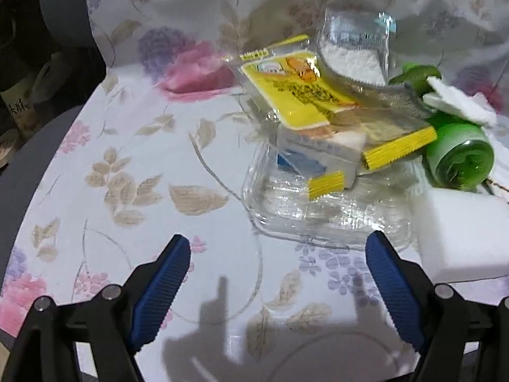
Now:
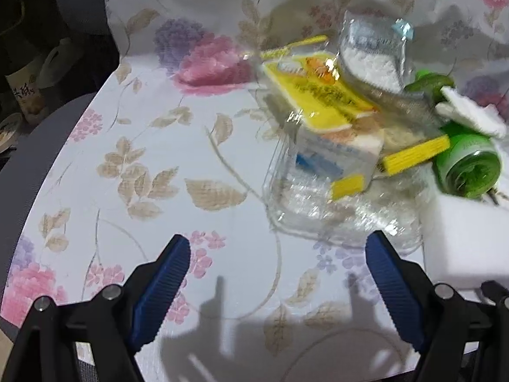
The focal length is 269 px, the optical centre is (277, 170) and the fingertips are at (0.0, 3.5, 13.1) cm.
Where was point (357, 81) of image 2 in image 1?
[338, 77]
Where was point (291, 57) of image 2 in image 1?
[271, 58]
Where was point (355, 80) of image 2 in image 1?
[336, 76]
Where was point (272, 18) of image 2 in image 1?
[252, 20]
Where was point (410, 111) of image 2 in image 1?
[393, 104]
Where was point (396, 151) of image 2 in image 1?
[378, 145]
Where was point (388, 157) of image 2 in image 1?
[369, 151]
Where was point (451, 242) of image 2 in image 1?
[445, 238]
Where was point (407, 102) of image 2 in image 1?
[389, 95]
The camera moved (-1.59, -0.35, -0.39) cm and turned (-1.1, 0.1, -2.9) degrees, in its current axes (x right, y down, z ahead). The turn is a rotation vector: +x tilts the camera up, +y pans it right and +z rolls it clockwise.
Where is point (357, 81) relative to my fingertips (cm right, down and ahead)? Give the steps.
Same point in image 1: (338, 77)
Lens distortion: too large to triangulate
Estimated depth ≈ 22.0 cm
Right of the camera ≈ 7.1 cm
Down from the camera ≈ -7.8 cm
From the fingertips = (right, down, depth) - fingertips = (7.1, -7.8, 22.0) - (0.0, 3.5, 13.1) = (7.1, -11.3, 8.9) cm
If I closed now, would that point be between the fingertips? no
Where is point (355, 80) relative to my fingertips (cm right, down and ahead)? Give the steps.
Same point in image 1: (336, 76)
Lens distortion: too large to triangulate
Estimated depth ≈ 22.2 cm
Right of the camera ≈ 7.0 cm
Down from the camera ≈ -7.9 cm
From the fingertips = (right, down, depth) - fingertips = (7.0, -7.9, 22.2) - (0.0, 3.5, 13.1) = (7.0, -11.4, 9.1) cm
If I closed now, would that point be between the fingertips? no
